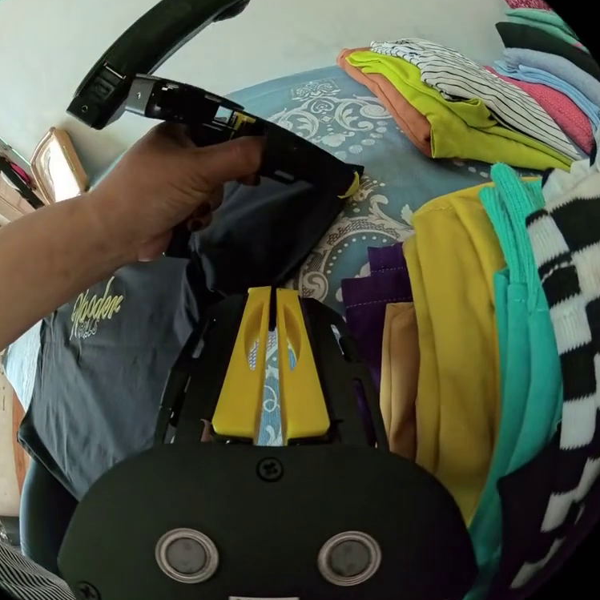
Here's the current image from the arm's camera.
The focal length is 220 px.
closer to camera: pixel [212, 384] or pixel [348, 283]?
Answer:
Pixel [212, 384]
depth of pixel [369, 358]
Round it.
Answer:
6 inches
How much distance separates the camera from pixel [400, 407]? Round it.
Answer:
5 inches
